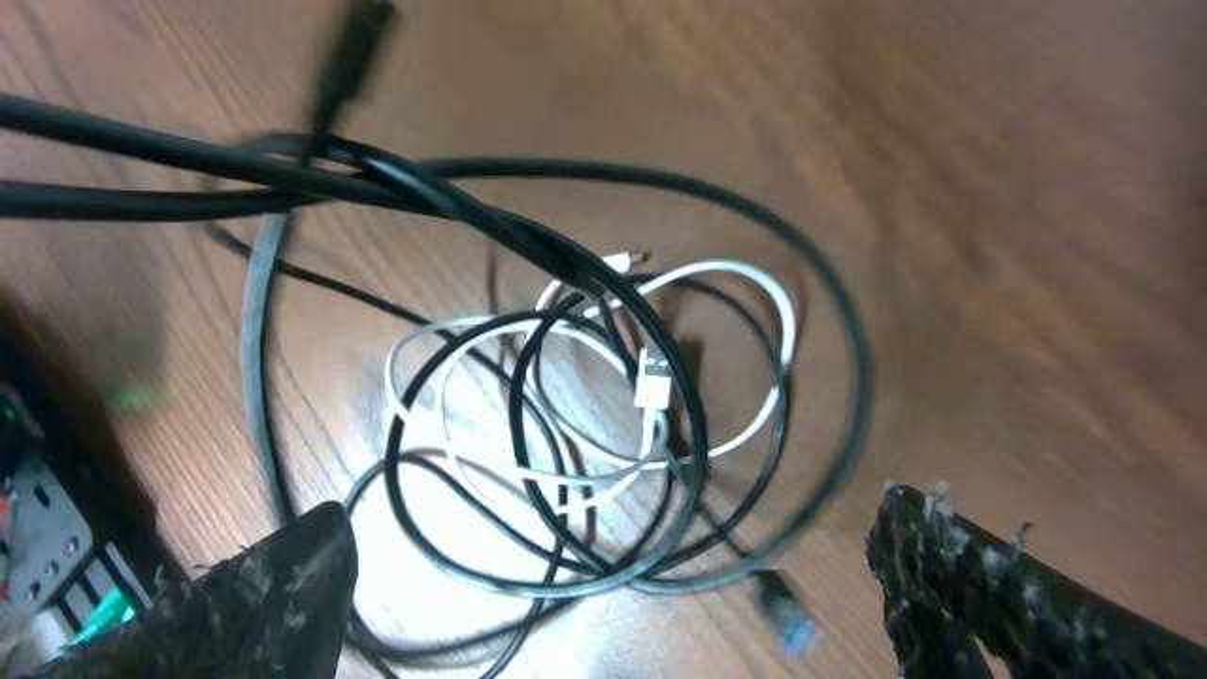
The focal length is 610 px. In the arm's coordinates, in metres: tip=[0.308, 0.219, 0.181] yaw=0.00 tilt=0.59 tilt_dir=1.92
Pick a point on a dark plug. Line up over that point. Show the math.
Dark plug: pixel (794, 629)
Where the gripper would land: (692, 463)
Error right in the image ≈ 0.042 m
Error up in the image ≈ -0.072 m
Image right, in the arm's axes = (cos(yaw), sin(yaw)) = (cos(0.00), sin(0.00)) = (1.000, 0.000)
Image up, in the arm's axes = (-sin(yaw), cos(yaw)) = (0.000, 1.000)
Move = error right × image right + error up × image up = 0.042 × (1.000, 0.000) + (-0.072) × (0.000, 1.000) = (0.042, -0.072) m
Target = tip + move = (0.308, 0.219) + (0.042, -0.072) = (0.350, 0.147) m
Length of the move = √(0.042² + (-0.072)²) = 0.083 m
Lined up before the move (within 0.02 m)? 0.083 ≥ 0.02, so no
